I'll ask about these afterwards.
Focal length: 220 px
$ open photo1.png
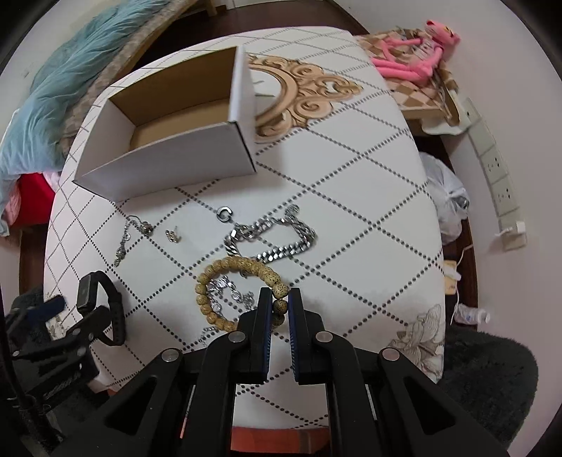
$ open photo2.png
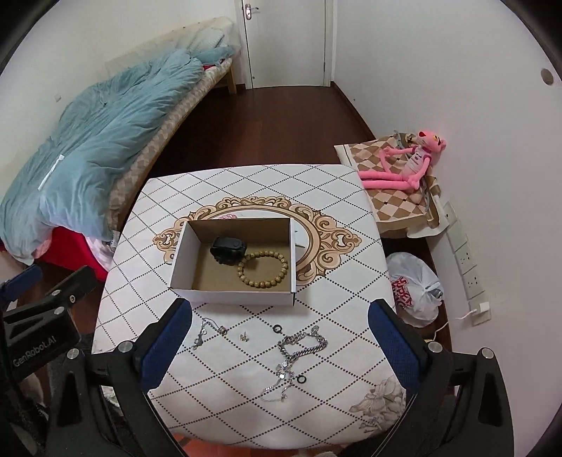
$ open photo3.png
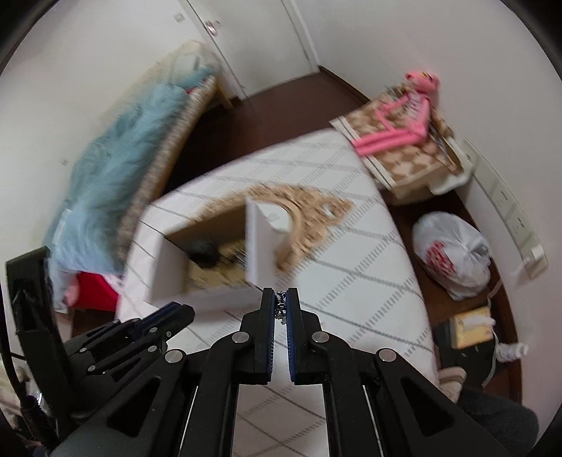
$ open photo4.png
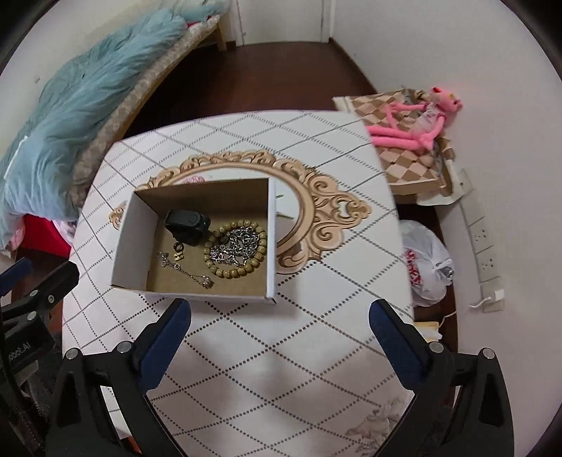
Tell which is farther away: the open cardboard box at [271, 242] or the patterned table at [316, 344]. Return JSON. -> {"value": "patterned table"}
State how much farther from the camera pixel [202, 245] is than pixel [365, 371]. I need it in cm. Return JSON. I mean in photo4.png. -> {"value_cm": 6.3}
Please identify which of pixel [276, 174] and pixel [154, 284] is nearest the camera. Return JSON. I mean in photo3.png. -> {"value": "pixel [154, 284]"}
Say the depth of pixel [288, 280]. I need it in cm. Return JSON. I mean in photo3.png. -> {"value_cm": 27.9}
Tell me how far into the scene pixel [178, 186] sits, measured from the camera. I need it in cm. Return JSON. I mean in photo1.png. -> {"value_cm": 19.3}
